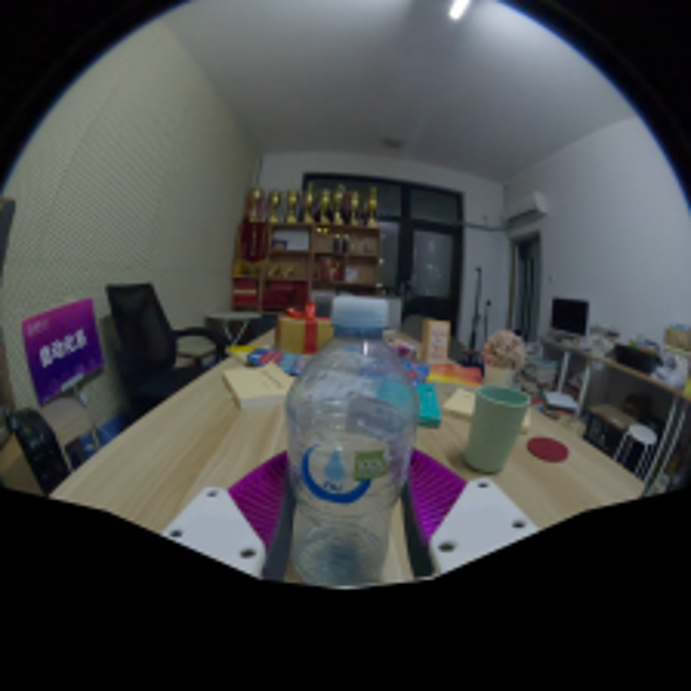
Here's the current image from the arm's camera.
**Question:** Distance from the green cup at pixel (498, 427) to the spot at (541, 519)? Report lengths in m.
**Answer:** 0.14m

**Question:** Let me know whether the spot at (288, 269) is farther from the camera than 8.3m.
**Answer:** no

